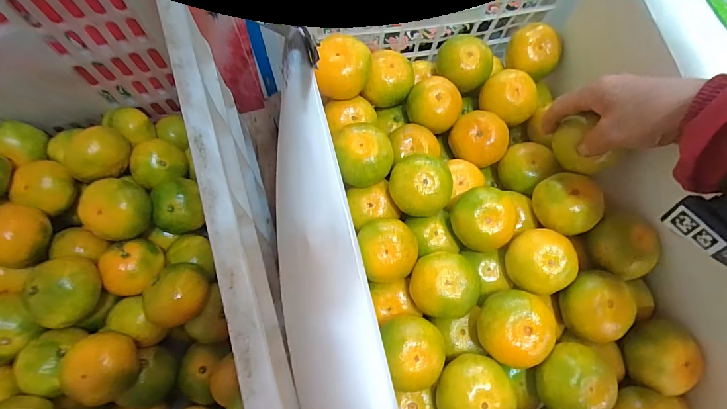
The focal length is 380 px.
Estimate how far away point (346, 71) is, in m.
0.391
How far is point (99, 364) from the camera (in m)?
0.339
